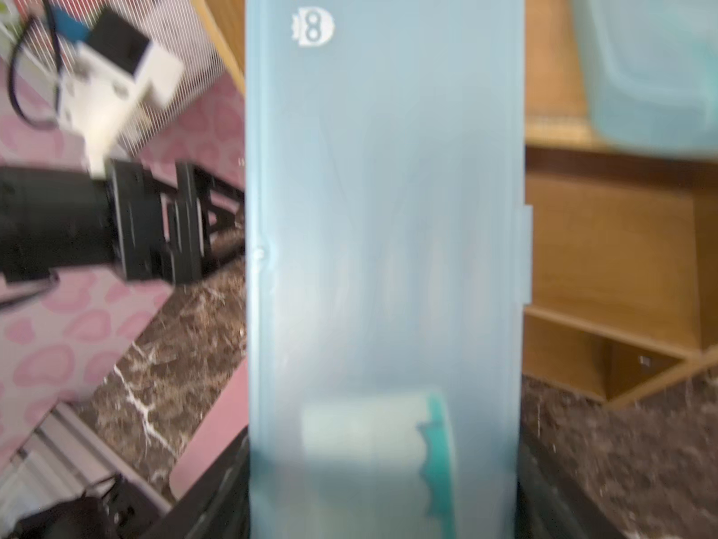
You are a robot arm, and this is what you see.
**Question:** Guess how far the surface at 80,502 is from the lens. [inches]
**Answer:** Roughly 11.9 in from the viewpoint.

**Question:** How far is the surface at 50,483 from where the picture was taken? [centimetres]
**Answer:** The camera is 46.1 cm from the surface at 50,483.

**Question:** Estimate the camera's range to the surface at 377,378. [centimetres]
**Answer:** 7.5 cm, roughly.

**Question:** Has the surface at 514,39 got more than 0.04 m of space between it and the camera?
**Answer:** yes

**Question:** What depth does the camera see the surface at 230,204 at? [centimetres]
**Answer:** Somewhere near 20.4 cm.

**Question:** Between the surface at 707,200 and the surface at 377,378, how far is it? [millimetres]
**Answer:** Looks like 332 mm.

